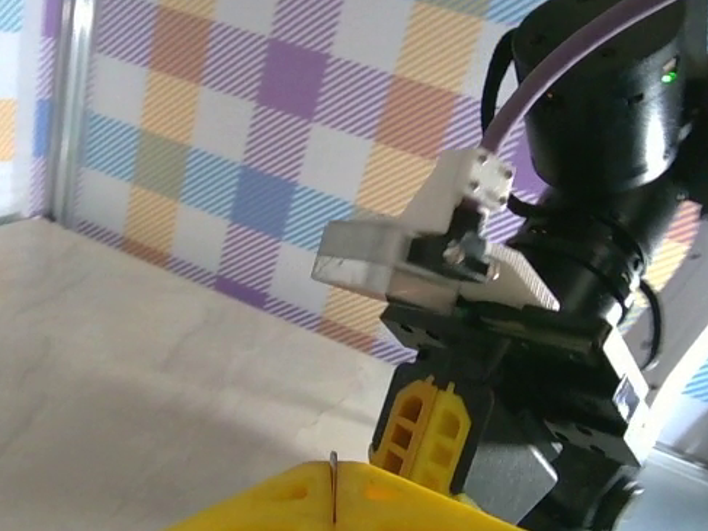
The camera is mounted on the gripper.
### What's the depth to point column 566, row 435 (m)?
0.233 m

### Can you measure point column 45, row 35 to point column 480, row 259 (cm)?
84.0 cm

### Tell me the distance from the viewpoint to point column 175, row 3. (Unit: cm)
78.9 cm

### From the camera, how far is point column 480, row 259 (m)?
0.186 m

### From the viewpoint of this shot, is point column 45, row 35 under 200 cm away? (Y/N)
Y

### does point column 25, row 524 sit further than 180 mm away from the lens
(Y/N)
Y

